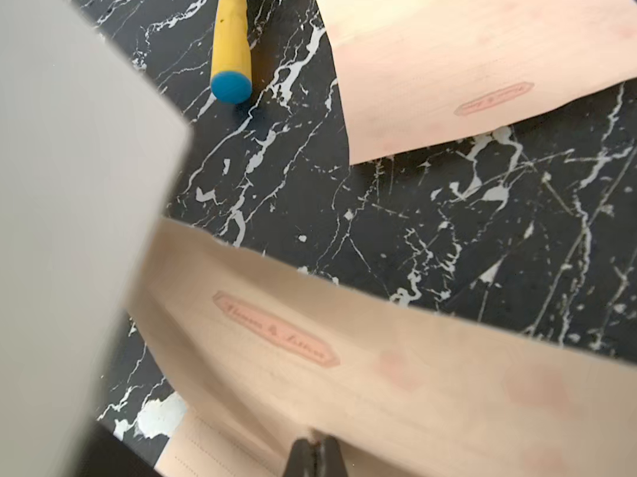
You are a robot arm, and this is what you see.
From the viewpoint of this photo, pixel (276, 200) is 20 cm away.
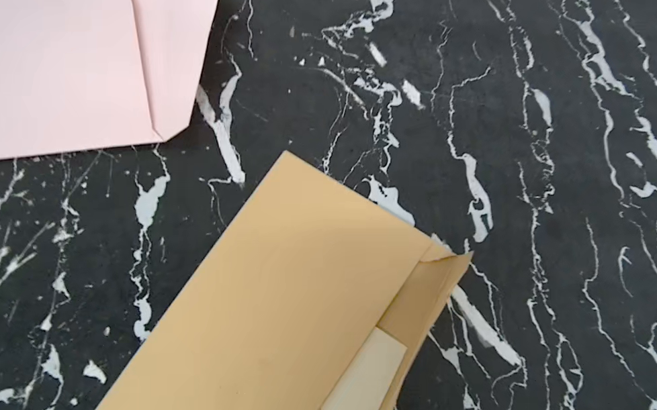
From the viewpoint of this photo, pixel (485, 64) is 29 cm away.
